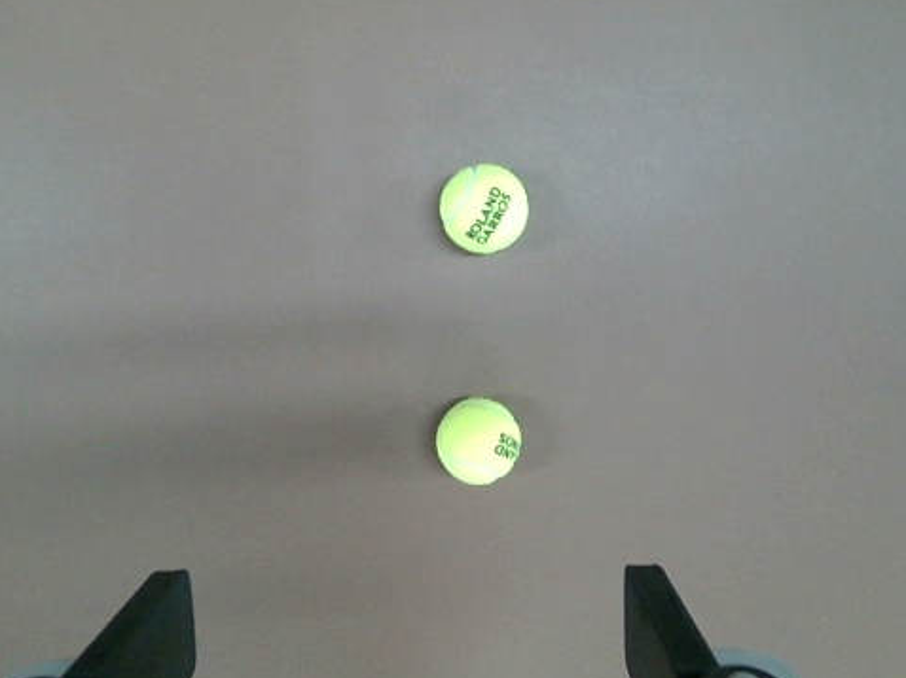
fingertip line-up move for the ball seen at <484, 201>: right 34 mm, up 98 mm
the ball seen at <484, 201> ahead of fingertips along the gripper's axis: 393 mm
